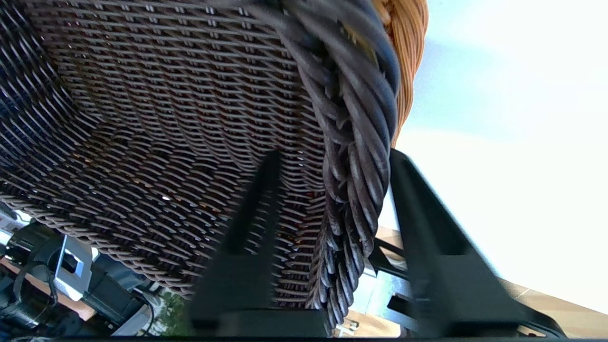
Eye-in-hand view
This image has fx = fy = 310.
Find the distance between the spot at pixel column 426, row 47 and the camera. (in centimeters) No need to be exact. It's 24cm away.
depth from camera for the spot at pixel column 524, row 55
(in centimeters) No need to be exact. Roughly 22cm.
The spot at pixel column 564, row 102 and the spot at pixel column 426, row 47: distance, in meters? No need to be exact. ~0.11m
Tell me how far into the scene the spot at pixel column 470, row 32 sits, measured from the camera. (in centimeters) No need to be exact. It's 22cm away.
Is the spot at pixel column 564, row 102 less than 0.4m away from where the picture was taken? Yes.
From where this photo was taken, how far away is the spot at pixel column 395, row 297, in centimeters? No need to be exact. It's about 43cm away.
